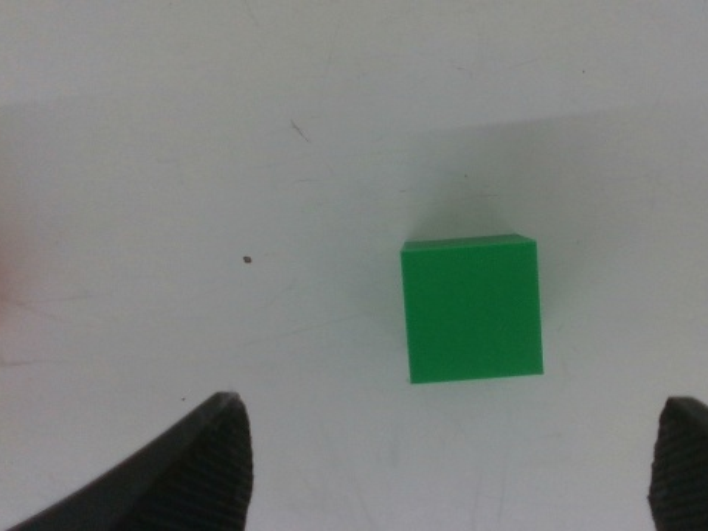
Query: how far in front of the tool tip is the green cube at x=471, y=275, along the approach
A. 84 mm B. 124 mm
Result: B
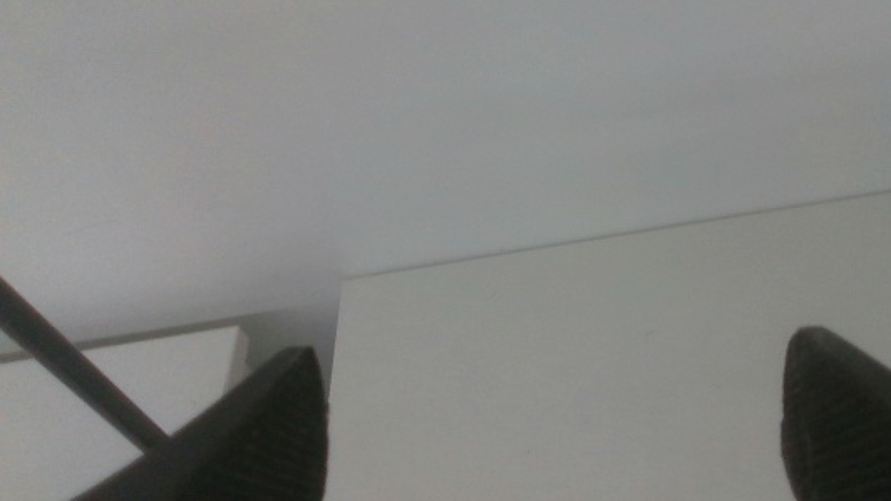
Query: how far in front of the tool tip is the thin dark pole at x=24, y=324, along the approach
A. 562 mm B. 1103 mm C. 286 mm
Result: C
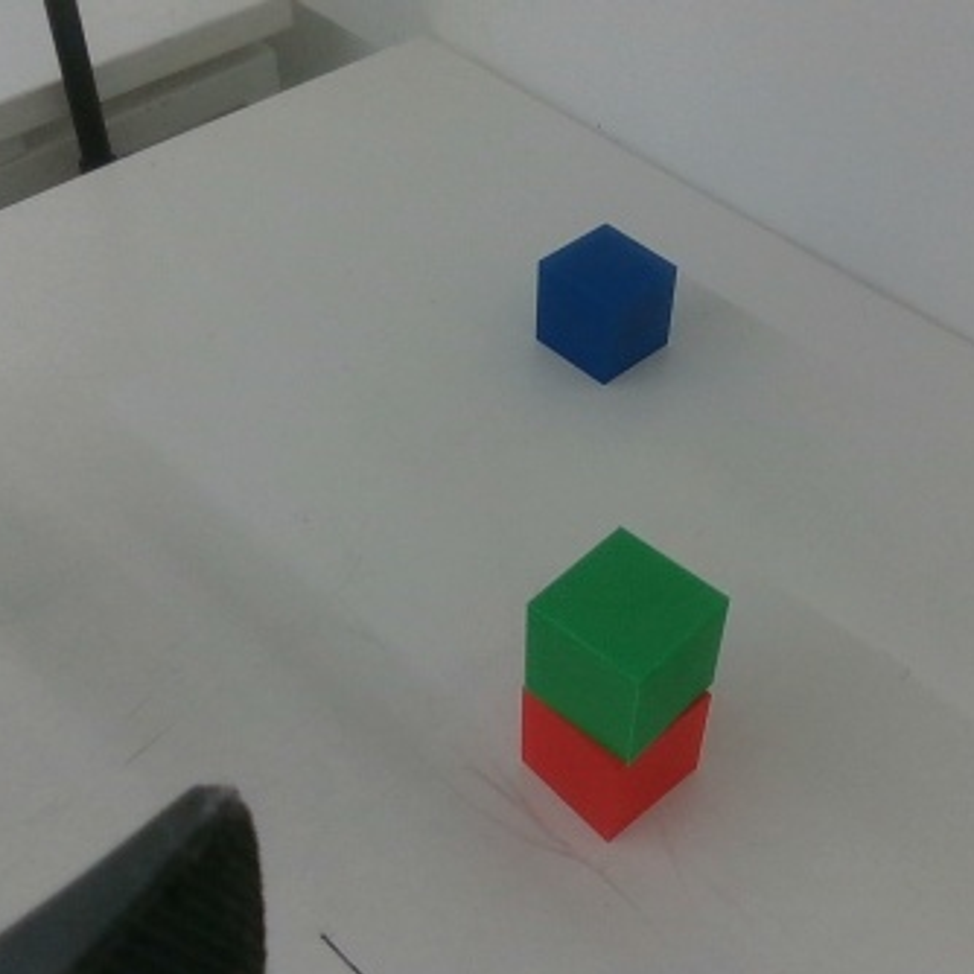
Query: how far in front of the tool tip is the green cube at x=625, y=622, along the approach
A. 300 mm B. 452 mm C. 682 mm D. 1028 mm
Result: A
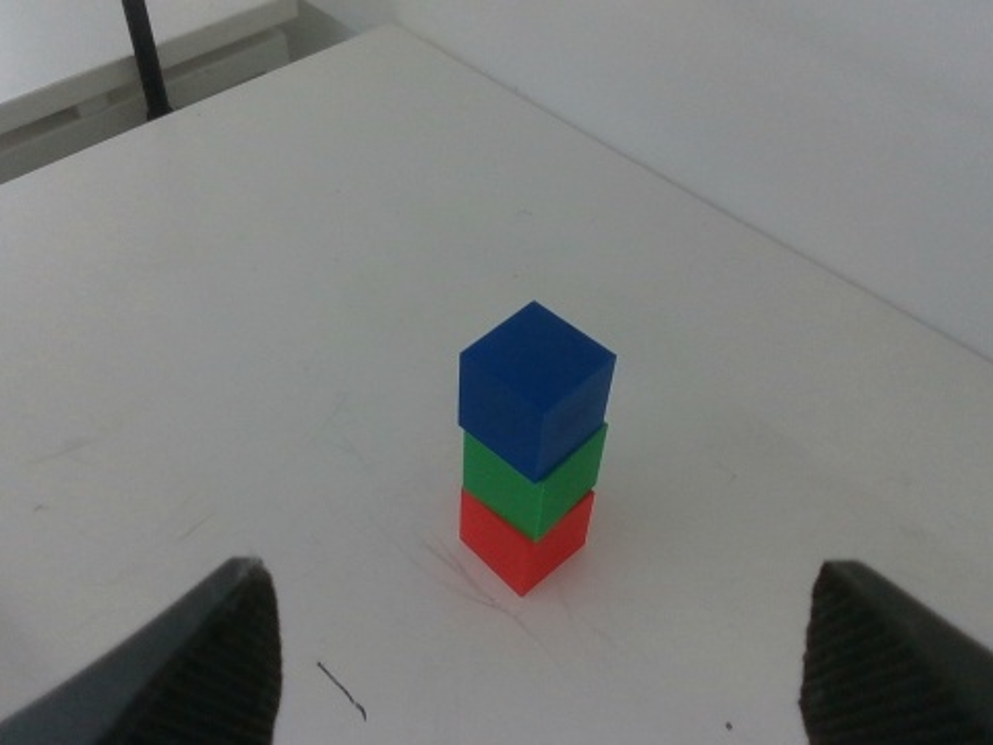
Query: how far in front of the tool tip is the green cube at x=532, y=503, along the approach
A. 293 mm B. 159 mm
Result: A
